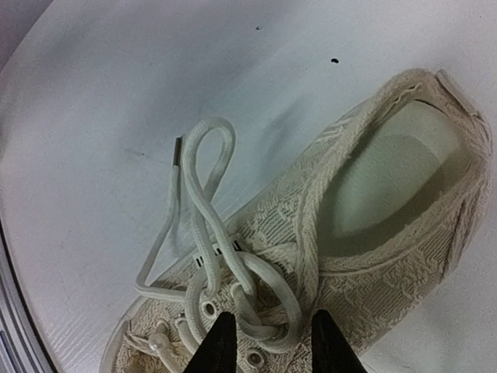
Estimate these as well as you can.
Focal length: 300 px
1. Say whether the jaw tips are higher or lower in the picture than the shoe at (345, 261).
lower
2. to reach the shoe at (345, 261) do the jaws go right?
yes
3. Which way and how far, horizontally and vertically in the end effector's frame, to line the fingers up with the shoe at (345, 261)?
0.020 m right, 0.021 m up
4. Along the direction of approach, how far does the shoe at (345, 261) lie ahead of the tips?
0.007 m
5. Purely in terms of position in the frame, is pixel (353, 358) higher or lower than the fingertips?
lower
